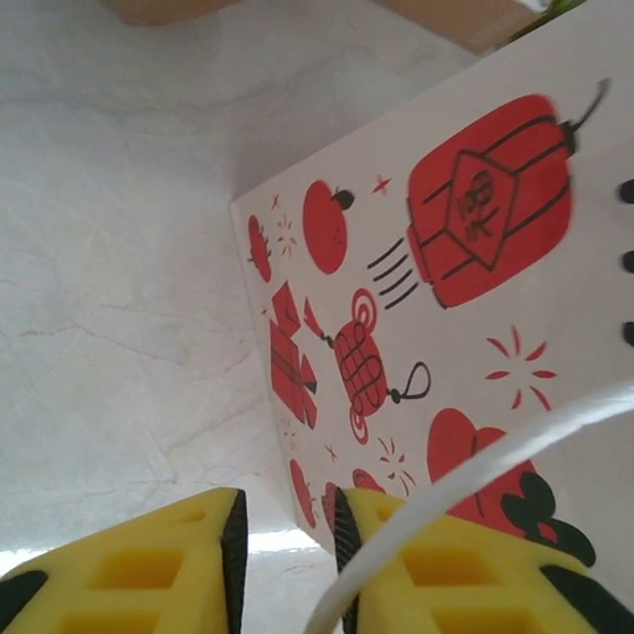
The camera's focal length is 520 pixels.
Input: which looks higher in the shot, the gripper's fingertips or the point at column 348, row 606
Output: the gripper's fingertips
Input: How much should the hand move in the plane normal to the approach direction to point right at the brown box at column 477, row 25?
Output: right by 5.1 in / up by 3.9 in
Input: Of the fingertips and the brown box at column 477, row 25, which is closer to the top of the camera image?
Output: the brown box at column 477, row 25
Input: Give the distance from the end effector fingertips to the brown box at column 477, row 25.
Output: about 14.7 in
